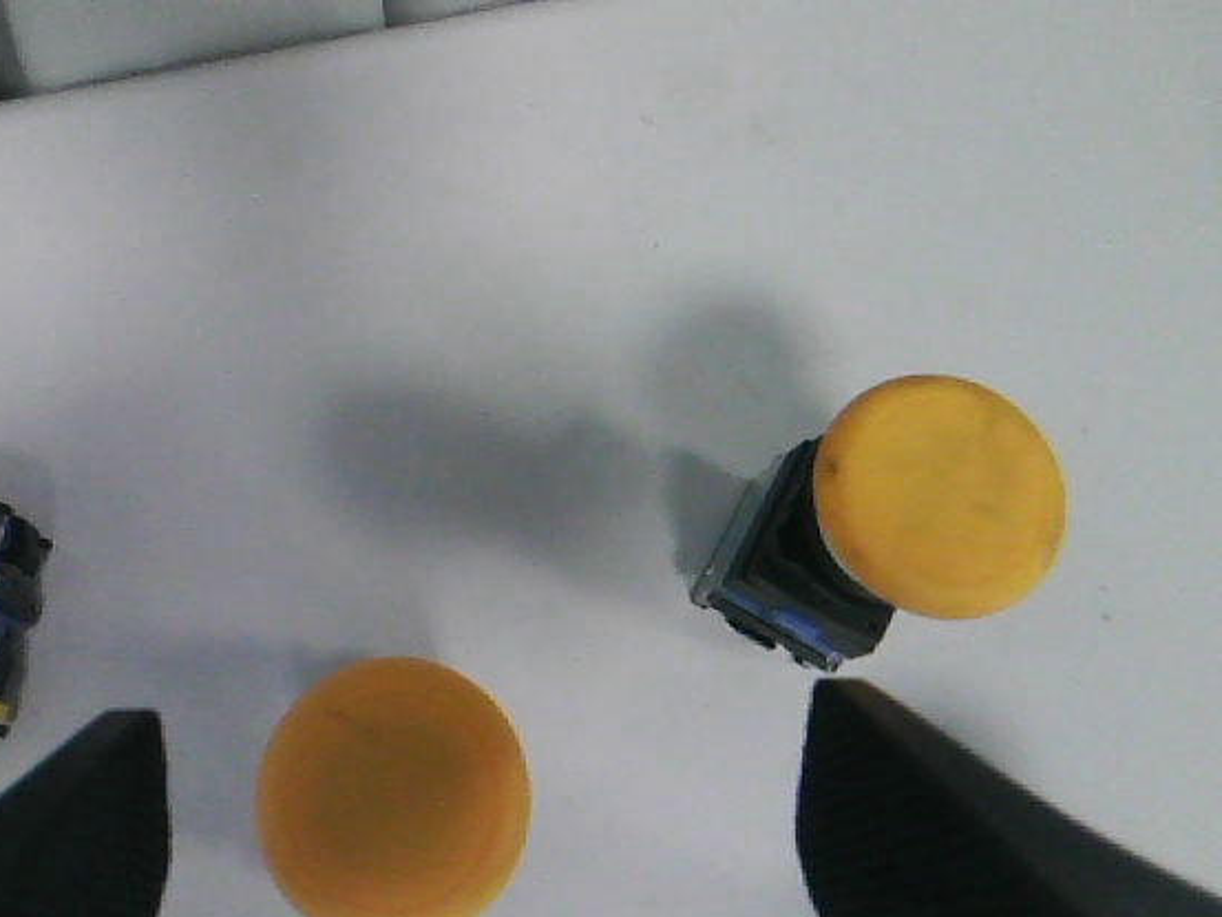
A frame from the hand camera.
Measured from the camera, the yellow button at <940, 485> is 17 centimeters away.
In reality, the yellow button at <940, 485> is 4 centimeters wide.
